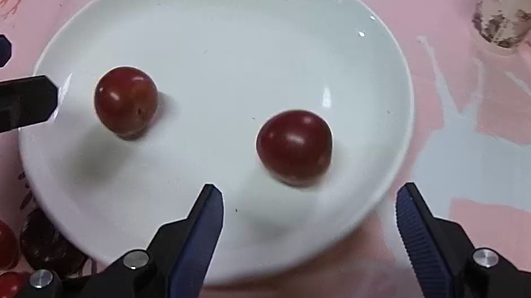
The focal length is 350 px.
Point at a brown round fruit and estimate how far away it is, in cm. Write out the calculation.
Location: (295, 139)
Opposite edges: (256, 148), (332, 148)
Span in pixels = 332 − 256 = 76 px
Physical span ≈ 3.8 cm
Distance from the camera = focal length × physical span ÷ span in pixels = 350 × 3.8 ÷ 76 = 17.5 cm
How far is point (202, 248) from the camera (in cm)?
9.3
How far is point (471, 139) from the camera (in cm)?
22.4
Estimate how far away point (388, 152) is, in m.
0.186
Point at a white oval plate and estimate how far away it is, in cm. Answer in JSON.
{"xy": [239, 43], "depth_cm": 25.6}
